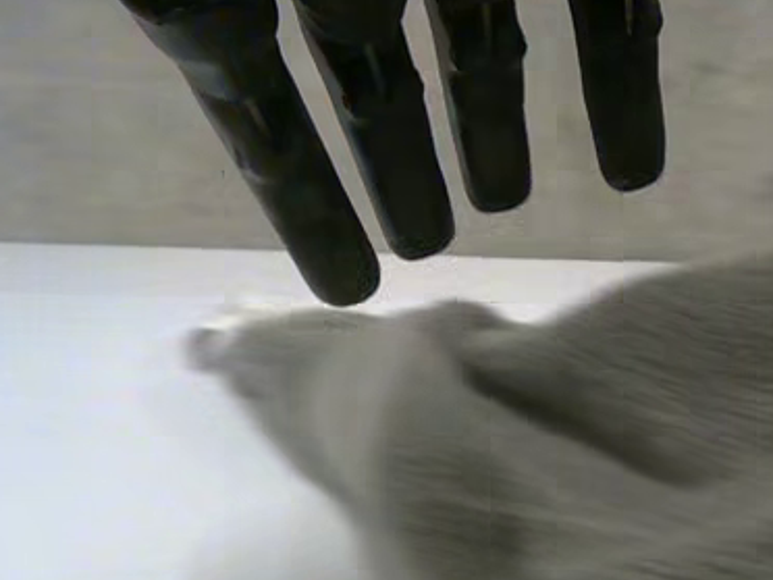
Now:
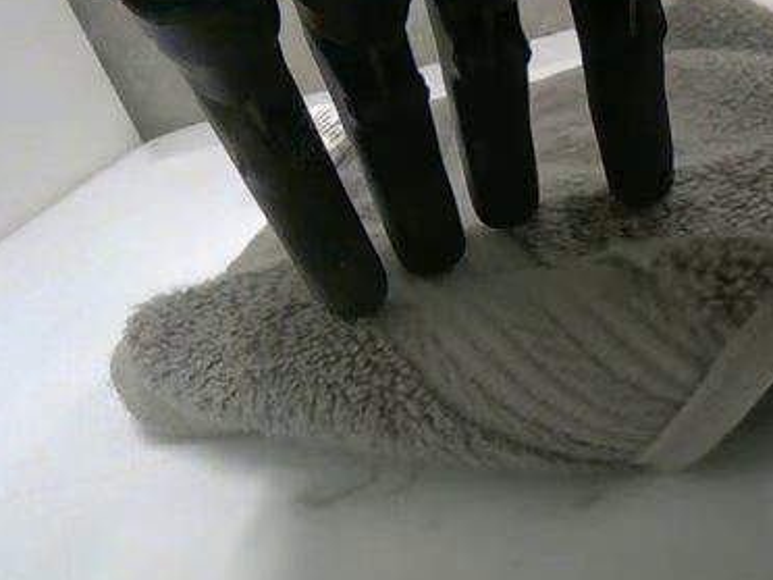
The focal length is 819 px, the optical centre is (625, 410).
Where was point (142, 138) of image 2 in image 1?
out of view
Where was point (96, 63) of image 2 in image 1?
out of view
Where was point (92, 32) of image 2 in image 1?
out of view
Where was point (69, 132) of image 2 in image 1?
out of view
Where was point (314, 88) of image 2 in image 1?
out of view
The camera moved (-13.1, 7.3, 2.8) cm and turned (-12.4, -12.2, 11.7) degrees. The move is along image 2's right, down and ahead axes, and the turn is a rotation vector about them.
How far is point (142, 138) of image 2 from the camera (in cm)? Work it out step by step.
Same point in image 1: out of view, so can't triangulate
Depth by eye ≈ 63.0 cm
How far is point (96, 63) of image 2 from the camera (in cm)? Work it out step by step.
Same point in image 1: out of view, so can't triangulate
Depth by eye ≈ 59.8 cm
